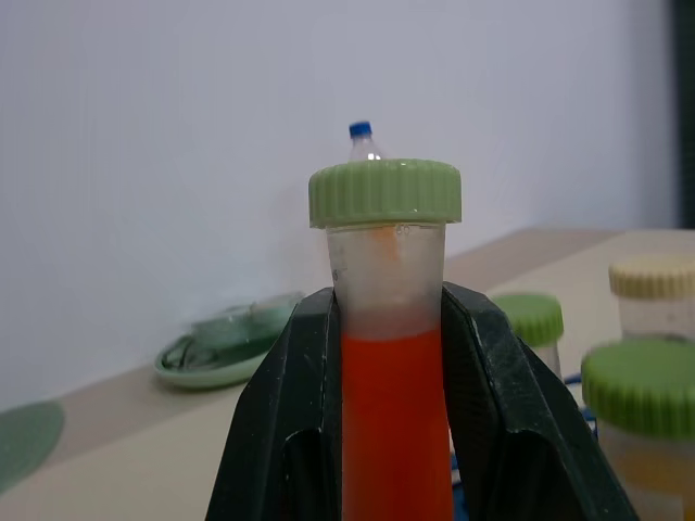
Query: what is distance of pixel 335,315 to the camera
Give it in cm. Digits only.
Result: 8.8
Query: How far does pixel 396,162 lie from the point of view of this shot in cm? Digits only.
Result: 8.1
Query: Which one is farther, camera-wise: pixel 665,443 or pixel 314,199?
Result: pixel 665,443
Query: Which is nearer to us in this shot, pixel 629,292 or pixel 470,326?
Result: pixel 470,326
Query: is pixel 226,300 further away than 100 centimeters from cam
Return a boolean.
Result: False
